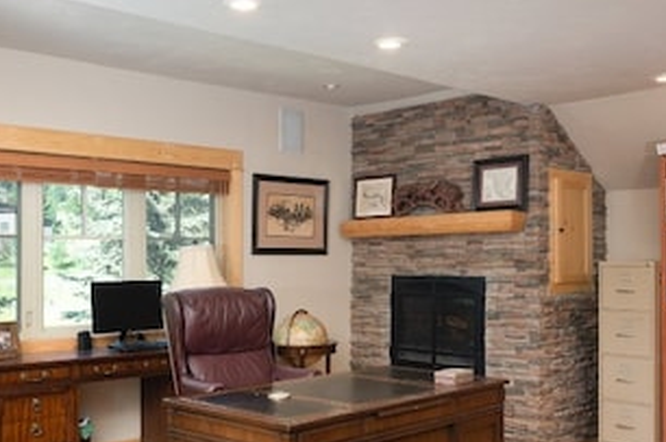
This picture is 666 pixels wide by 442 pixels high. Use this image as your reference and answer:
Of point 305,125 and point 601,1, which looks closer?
point 601,1

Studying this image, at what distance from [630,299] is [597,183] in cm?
110

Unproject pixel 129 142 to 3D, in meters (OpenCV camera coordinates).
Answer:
(-1.38, -0.53, 5.33)

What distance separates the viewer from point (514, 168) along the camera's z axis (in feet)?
19.1

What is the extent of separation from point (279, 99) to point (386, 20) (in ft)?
8.87

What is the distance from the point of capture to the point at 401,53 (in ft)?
14.0

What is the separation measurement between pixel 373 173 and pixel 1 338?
3313mm

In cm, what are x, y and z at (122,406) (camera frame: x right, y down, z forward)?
(-143, 126, 528)

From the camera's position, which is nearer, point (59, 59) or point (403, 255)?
point (59, 59)

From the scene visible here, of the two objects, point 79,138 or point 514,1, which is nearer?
point 514,1

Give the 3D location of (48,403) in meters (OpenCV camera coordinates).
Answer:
(-1.64, 1.06, 4.48)

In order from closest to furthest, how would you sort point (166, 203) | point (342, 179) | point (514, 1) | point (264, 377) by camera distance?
point (514, 1), point (264, 377), point (166, 203), point (342, 179)

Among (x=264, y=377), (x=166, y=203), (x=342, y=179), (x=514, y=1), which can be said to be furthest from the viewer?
(x=342, y=179)

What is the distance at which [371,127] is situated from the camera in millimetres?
6739

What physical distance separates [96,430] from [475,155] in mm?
3348

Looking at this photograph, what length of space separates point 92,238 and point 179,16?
2210 mm

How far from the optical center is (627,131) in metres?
5.71

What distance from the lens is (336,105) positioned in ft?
22.1

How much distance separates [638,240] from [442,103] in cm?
182

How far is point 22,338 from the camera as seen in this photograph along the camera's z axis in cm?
489

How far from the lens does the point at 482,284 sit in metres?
5.93

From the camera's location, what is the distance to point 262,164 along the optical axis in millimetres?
6175

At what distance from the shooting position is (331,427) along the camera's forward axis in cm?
299
